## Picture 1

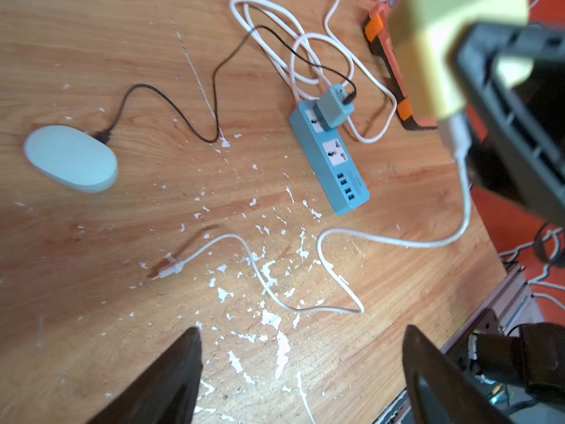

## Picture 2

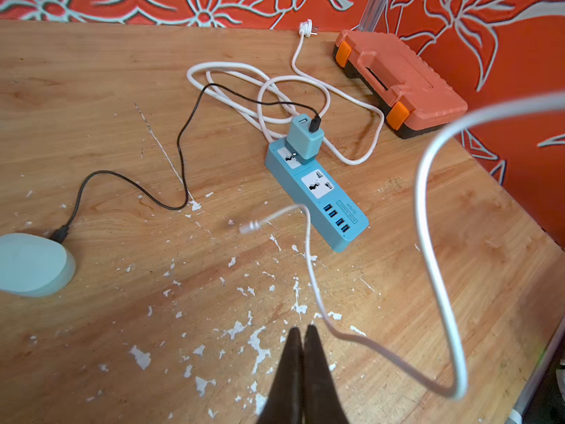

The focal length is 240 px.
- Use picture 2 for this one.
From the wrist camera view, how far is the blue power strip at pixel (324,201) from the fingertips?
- 21.2 cm
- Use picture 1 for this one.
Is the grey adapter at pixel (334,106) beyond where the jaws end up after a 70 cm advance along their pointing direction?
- No
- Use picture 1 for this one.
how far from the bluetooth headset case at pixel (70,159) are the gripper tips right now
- 22.6 cm
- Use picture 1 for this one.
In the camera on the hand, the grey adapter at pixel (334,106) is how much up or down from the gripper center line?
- 4.9 cm up
